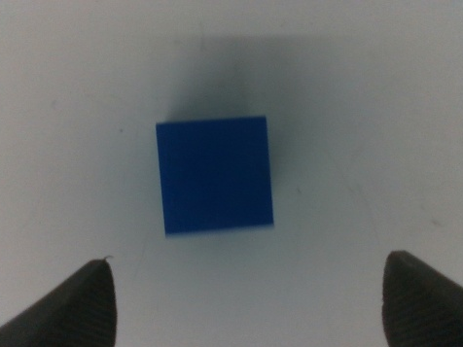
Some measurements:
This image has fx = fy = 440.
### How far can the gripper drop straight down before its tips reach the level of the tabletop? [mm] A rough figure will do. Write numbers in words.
One hundred thirty millimetres

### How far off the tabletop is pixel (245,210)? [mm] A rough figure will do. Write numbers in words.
Fifty-three millimetres

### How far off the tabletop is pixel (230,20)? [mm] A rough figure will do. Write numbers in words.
Zero millimetres

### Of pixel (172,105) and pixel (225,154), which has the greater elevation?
Pixel (225,154)

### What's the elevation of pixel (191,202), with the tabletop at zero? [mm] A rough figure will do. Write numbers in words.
Fifty-three millimetres

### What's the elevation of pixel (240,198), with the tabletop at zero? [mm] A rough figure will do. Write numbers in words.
Fifty-three millimetres

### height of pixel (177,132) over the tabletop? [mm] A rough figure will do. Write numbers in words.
Fifty millimetres

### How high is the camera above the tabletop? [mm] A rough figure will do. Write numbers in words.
Two hundred forty-five millimetres

